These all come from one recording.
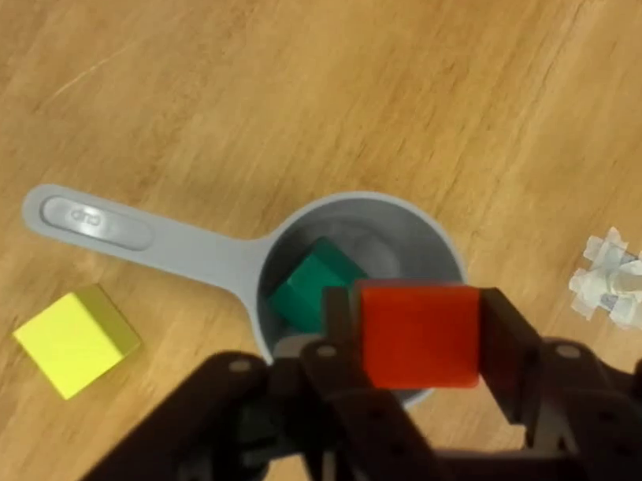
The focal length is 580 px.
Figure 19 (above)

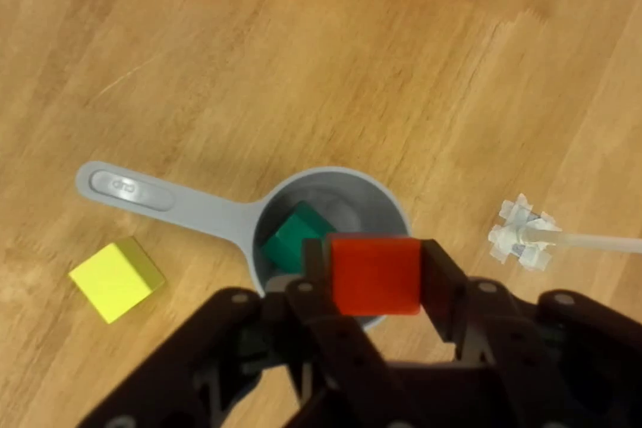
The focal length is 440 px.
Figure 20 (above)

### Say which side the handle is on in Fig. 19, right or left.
left

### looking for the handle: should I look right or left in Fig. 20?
left

